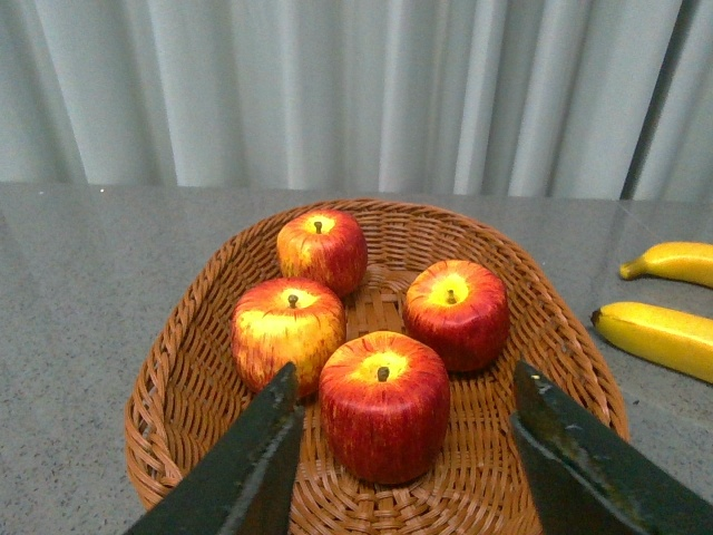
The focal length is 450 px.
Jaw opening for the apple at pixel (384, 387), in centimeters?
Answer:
6.1cm.
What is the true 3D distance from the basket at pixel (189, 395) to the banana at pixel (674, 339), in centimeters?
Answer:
32.1cm.
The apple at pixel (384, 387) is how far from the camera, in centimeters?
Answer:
20.3cm.
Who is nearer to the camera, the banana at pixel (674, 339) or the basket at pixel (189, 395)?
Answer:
The basket.
